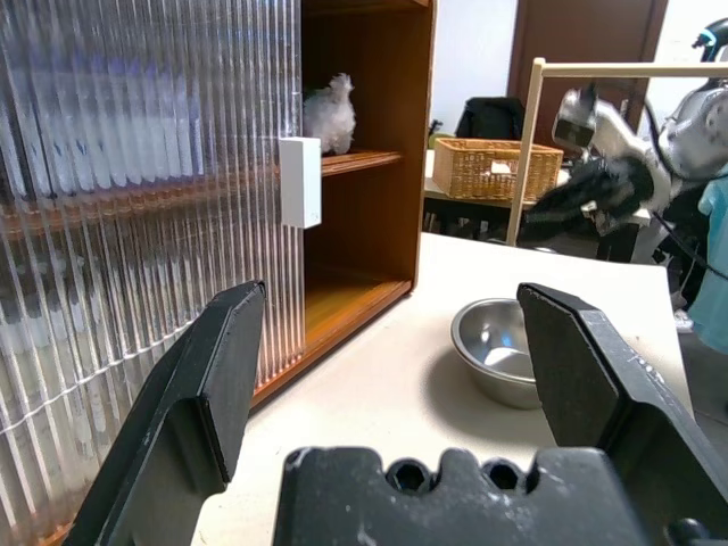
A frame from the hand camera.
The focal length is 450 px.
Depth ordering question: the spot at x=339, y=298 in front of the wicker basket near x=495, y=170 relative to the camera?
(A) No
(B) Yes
(B)
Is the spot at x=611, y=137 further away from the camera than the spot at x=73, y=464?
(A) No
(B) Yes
(B)
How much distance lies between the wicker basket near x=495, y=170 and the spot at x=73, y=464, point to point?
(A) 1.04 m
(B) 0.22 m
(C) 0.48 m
(A)
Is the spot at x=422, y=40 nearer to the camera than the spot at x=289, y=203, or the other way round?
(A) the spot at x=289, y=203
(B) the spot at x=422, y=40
(A)
